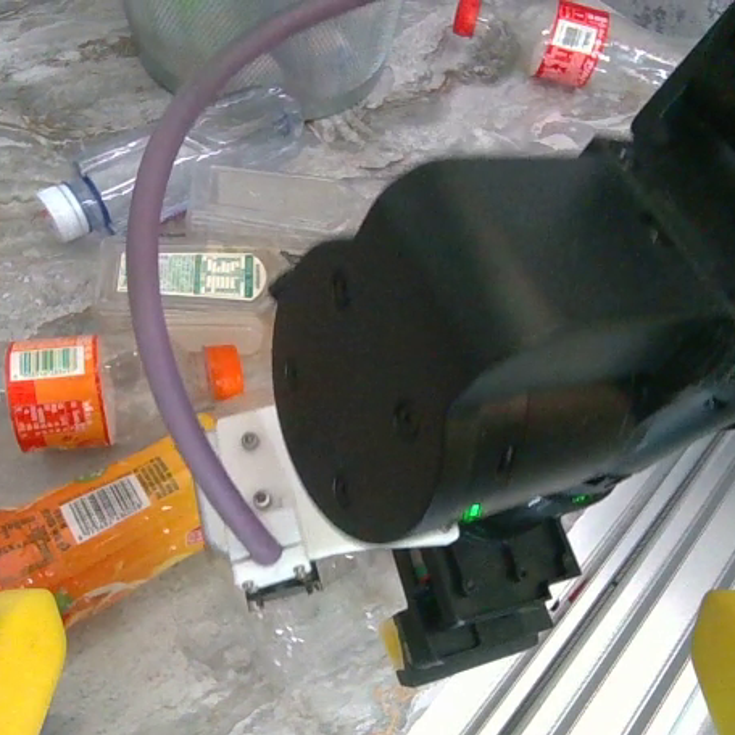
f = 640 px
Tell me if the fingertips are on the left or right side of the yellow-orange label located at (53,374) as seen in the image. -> right
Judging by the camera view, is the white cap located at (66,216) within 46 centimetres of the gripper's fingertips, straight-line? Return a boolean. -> True
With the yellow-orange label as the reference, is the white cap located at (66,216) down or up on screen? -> up
